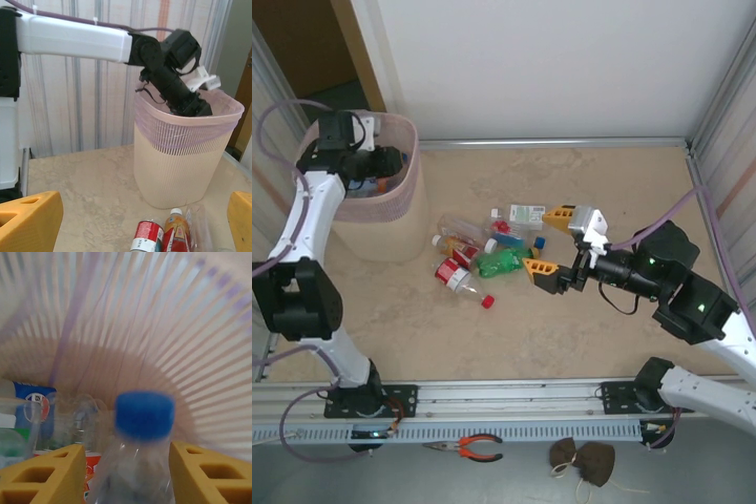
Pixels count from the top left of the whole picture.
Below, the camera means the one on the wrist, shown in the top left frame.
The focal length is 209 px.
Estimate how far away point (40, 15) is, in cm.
31.3
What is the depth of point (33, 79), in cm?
65.9
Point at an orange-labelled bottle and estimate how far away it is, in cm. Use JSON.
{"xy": [176, 235], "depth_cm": 45.1}
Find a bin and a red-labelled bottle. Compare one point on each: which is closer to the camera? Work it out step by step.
Bin: at (182, 159), depth ≈ 49.1 cm
Red-labelled bottle: at (148, 237), depth ≈ 43.3 cm
Compare the depths: 43.3 < 49.1
Closer to the camera: red-labelled bottle
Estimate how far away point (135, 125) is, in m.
0.579
